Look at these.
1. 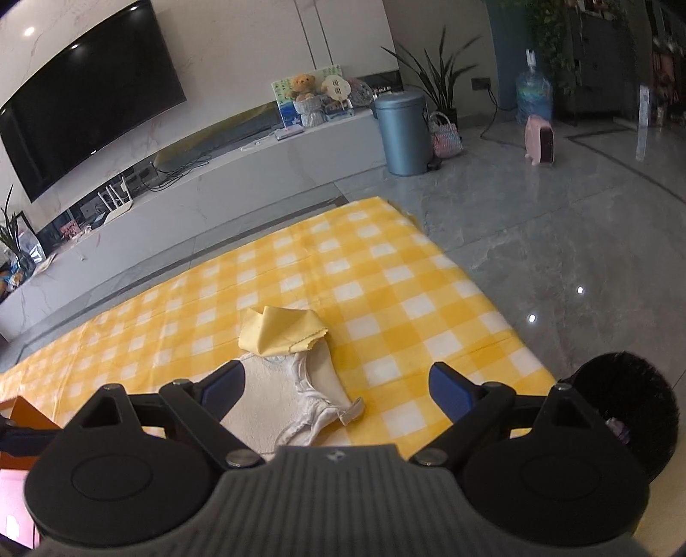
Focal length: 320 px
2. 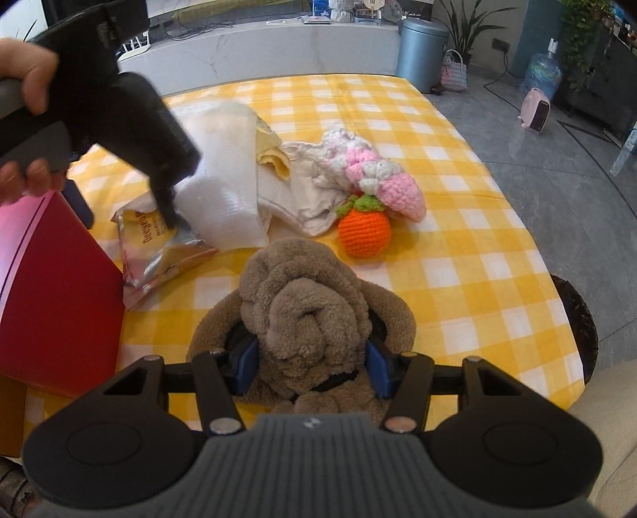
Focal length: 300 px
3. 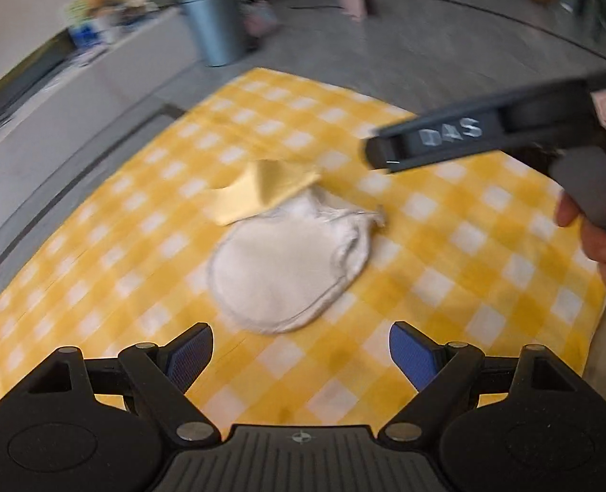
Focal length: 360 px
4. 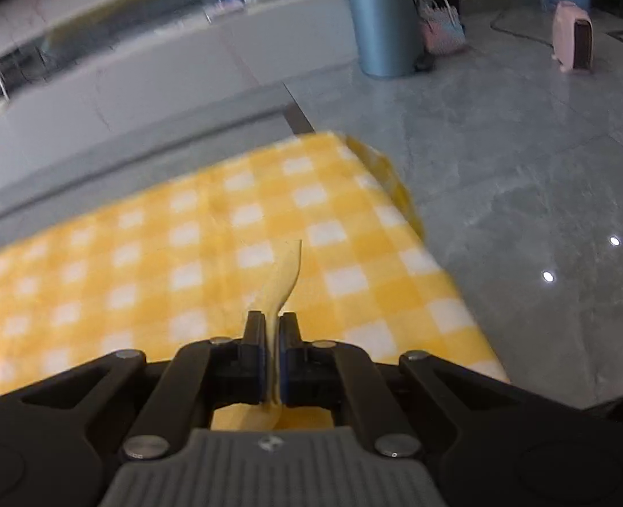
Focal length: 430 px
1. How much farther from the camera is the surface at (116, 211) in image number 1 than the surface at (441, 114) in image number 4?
0.8 feet
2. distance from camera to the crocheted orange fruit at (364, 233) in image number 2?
approx. 0.7 feet
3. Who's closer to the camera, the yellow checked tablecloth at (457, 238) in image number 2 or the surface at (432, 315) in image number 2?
the surface at (432, 315) in image number 2
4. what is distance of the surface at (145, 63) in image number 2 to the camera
approx. 3.7 feet
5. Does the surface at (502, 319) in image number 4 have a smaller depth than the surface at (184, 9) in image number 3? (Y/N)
Y
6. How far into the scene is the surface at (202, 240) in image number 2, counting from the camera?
approx. 0.7 feet
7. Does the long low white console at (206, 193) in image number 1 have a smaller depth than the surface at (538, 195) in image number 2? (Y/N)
N
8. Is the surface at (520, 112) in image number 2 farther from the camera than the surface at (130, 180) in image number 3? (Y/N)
Y
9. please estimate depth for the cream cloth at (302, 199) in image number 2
approx. 0.8 feet
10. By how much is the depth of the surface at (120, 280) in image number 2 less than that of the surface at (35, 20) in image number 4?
3.3 feet
